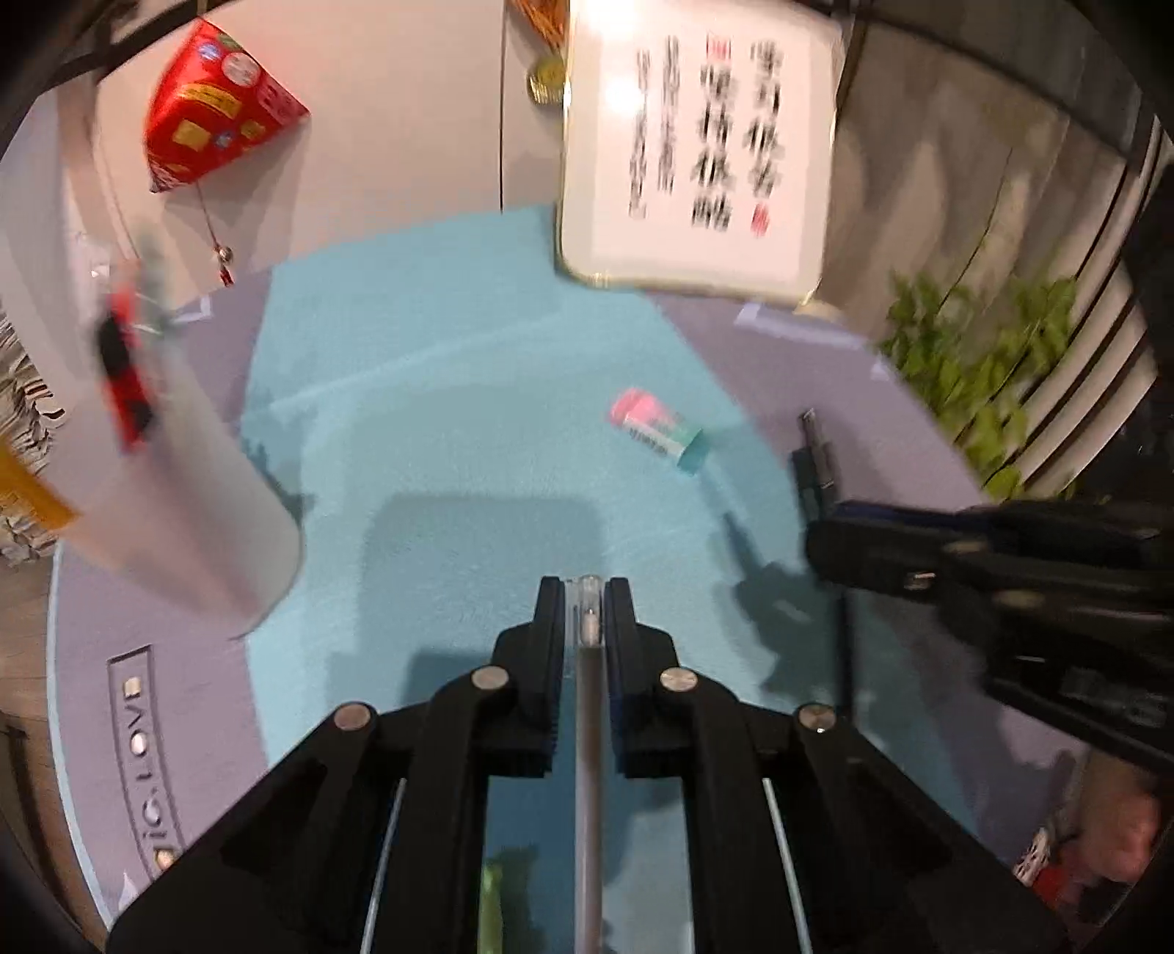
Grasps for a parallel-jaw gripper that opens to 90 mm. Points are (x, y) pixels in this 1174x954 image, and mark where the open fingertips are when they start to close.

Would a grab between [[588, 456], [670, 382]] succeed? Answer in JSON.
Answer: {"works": true}

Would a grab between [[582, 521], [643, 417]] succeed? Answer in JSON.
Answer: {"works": false, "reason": "finger_hits_object"}

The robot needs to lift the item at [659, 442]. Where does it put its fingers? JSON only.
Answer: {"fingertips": [[623, 474], [679, 388]]}

